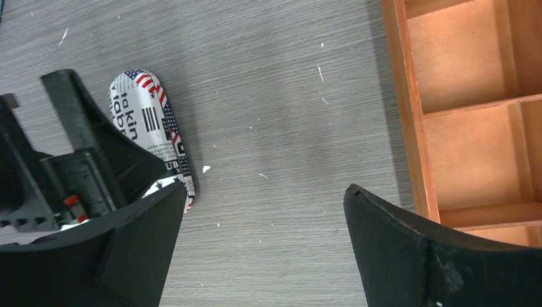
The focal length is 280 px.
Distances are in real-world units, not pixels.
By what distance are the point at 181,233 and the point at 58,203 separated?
153mm

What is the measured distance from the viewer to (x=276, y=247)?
288 millimetres

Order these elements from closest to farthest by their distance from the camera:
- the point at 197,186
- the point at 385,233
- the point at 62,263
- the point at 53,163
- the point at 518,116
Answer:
the point at 62,263
the point at 385,233
the point at 53,163
the point at 518,116
the point at 197,186

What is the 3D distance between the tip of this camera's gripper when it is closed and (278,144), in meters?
0.130

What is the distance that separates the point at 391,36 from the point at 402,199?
14.1 cm

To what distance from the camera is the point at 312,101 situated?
0.858 ft

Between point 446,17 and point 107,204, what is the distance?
293mm

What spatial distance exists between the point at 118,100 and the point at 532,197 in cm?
37.8

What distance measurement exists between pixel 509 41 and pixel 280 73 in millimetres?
183

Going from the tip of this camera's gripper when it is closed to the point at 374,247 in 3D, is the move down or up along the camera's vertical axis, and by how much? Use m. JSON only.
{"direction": "down", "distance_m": 0.018}

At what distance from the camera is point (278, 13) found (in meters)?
0.261

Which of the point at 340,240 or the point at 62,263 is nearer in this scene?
the point at 62,263

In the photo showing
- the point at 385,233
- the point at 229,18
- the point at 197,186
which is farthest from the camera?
the point at 197,186

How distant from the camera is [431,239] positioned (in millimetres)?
74

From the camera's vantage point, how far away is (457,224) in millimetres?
208

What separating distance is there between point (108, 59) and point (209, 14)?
0.440 ft

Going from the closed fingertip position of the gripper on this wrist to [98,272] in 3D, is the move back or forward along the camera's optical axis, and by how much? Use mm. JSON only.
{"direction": "back", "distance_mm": 74}

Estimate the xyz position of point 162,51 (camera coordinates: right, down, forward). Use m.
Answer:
(-0.114, -0.114, 0.298)

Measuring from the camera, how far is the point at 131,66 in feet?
1.018

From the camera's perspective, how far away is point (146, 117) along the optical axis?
269mm

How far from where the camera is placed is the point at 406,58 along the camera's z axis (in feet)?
0.633

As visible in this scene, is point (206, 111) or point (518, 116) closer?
point (518, 116)

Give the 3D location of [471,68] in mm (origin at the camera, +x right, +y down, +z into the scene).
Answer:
(165, -71, 221)

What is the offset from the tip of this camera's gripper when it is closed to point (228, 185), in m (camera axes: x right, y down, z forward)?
(-0.039, 0.012, 0.145)

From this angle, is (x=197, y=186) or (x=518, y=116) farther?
(x=197, y=186)

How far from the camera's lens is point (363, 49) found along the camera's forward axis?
9.63 inches

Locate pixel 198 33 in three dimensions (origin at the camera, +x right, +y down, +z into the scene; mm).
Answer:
(-72, -128, 285)
